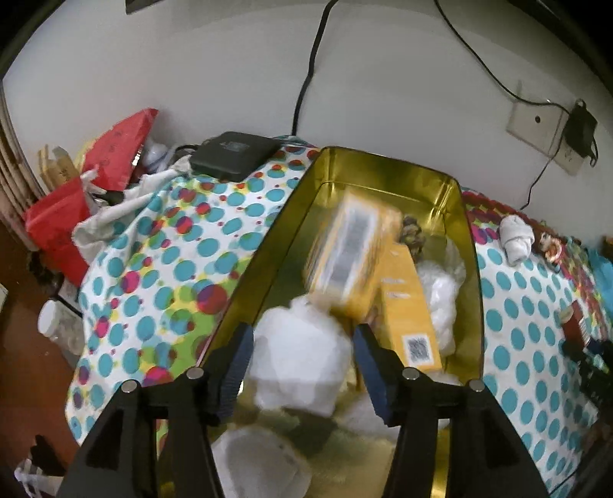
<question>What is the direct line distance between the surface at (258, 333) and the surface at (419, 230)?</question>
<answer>~136 mm</answer>
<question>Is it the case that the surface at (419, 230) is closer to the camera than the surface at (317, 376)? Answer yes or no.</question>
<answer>no</answer>
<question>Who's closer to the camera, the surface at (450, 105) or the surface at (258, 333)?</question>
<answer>the surface at (258, 333)</answer>
